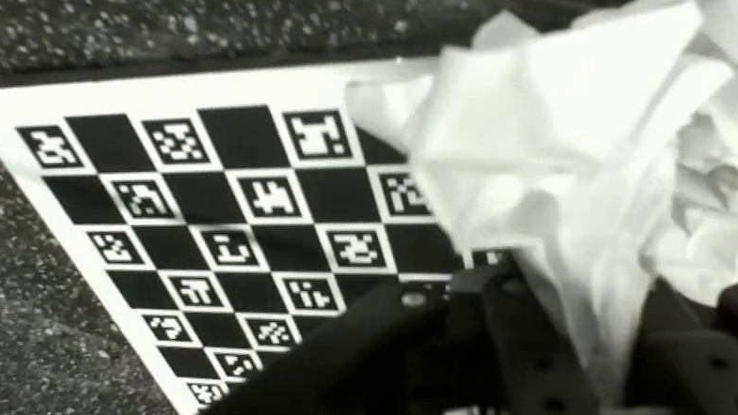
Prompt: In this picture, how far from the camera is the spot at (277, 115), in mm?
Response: 180mm

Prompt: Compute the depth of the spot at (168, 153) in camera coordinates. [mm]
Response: 202mm

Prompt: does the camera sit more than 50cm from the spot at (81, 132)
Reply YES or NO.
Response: NO

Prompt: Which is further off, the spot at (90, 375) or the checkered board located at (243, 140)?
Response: the spot at (90, 375)

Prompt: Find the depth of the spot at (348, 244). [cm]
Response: 20.9cm

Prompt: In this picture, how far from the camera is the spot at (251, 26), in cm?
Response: 16.7cm

